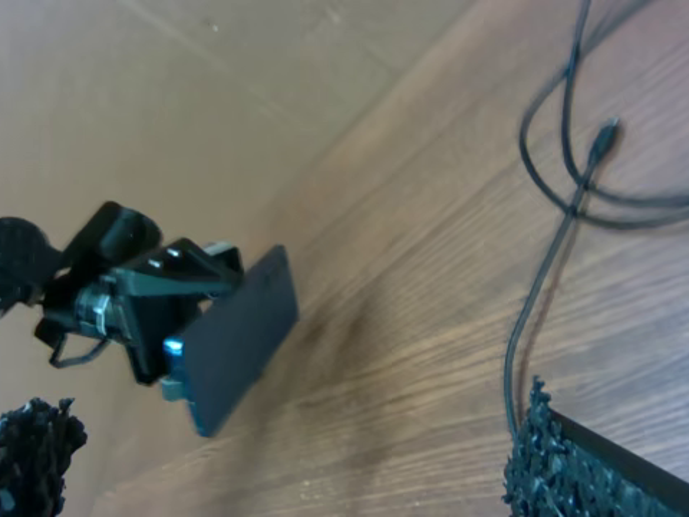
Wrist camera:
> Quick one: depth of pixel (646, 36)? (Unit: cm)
33.9 cm
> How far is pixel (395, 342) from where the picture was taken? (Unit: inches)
15.9 in
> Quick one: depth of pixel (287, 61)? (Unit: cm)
59.1 cm
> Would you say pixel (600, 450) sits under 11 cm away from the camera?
Yep
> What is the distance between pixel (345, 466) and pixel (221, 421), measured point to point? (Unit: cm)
13.0 cm
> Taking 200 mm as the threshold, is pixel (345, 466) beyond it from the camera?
Yep
